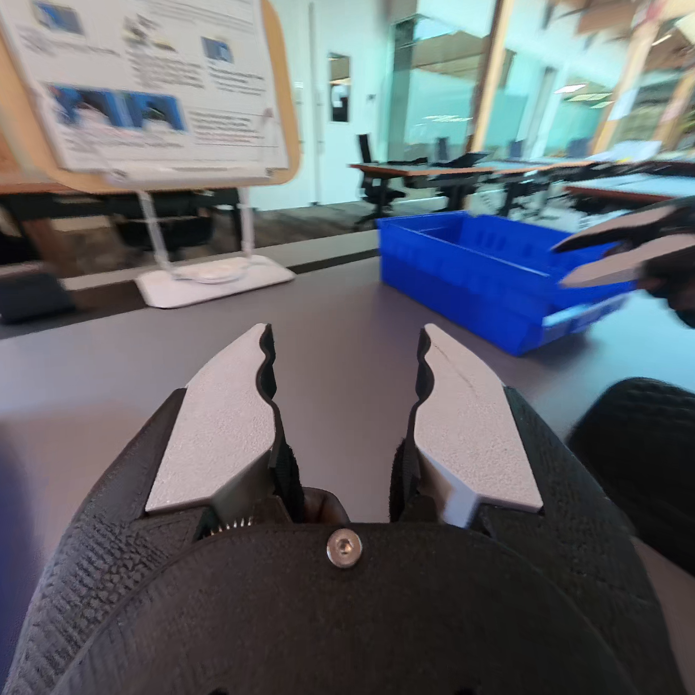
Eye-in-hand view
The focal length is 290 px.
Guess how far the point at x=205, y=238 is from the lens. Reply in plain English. Its depth is about 180.2 centimeters.
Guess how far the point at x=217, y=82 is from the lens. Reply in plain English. Its depth is about 38.9 centimeters.
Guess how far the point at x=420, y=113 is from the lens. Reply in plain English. Its depth is about 481.5 centimeters.
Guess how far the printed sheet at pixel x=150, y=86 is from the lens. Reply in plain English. Its depth is about 35.0 centimeters.
